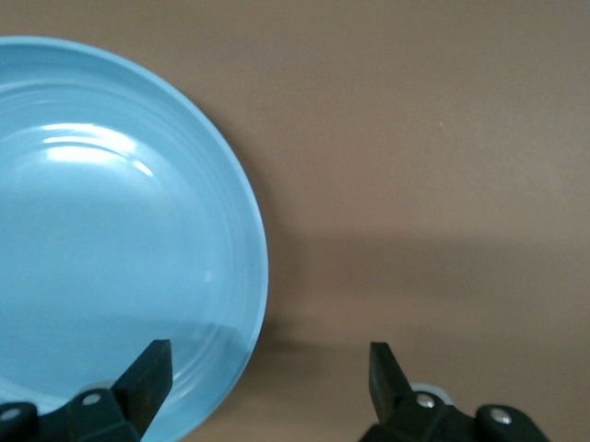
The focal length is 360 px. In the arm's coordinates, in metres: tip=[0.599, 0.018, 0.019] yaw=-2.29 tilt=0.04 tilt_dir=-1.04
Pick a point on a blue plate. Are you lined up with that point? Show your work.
Blue plate: pixel (132, 234)
Spot straight below the gripper: (275, 331)
Gap right in the picture ~ -0.071 m
Gap up in the picture ~ 0.054 m
Picture right, in the arm's axes = (cos(yaw), sin(yaw)) = (cos(-2.29), sin(-2.29)) = (-0.659, -0.752)
Picture up, in the arm's axes = (-sin(yaw), cos(yaw)) = (0.752, -0.659)
Move = gap right * picture right + gap up * picture up = -0.071 * (-0.659, -0.752) + 0.054 * (0.752, -0.659) = (0.087, 0.018) m
Goal = tip + move = (0.599, 0.018) + (0.087, 0.018) = (0.686, 0.036) m
Length of the move = sqrt(0.087**2 + 0.018**2) = 0.089 m
Lined up (within 0.02 m)? 0.089 >= 0.02, so no
